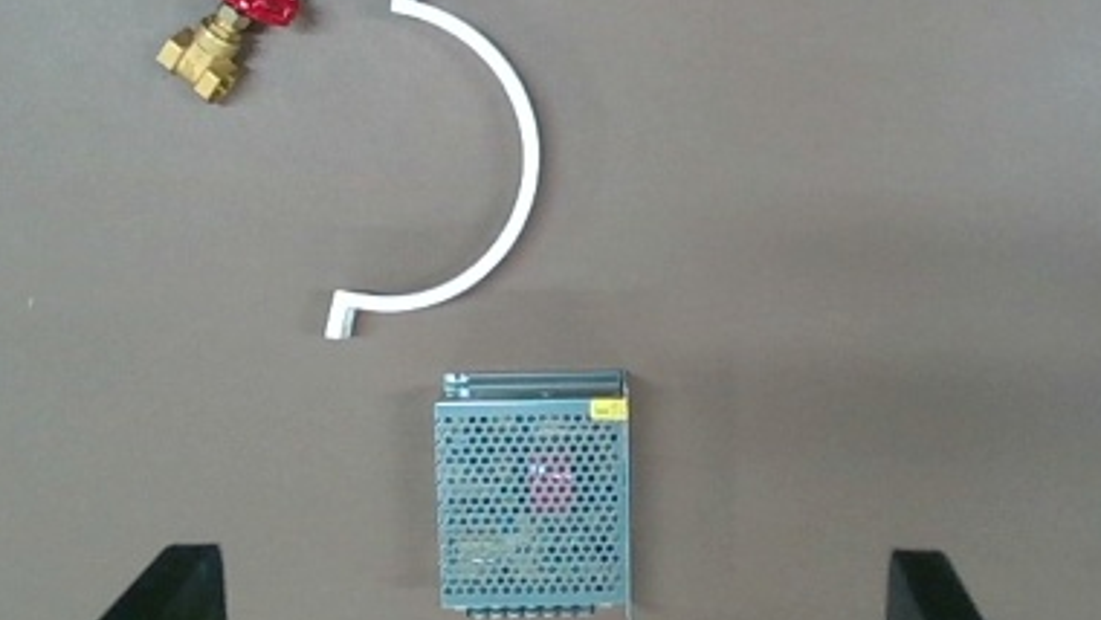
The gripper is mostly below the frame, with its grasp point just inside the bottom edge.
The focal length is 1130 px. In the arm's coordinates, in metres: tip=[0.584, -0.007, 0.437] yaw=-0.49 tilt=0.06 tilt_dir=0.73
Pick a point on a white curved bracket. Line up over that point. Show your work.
White curved bracket: at (349, 302)
Spot straight below the gripper: (591, 279)
Error right in the picture ≈ -0.126 m
Error up in the picture ≈ -0.007 m
Picture right, in the arm's axes = (cos(yaw), sin(yaw)) = (cos(-0.49), sin(-0.49)) = (0.882, -0.471)
Picture up, in the arm's axes = (-sin(yaw), cos(yaw)) = (0.471, 0.882)
Move = error right · picture right + error up · picture up = -0.126 · (0.882, -0.471) + (-0.007) · (0.471, 0.882) = (-0.114, 0.053) m
Goal = tip + move = (0.584, -0.007) + (-0.114, 0.053) = (0.470, 0.046) m
Distance to move = √((-0.114)² + 0.053²) = 0.126 m
Lined up to begin with (within 0.02 m)? 0.126 ≥ 0.02, so no
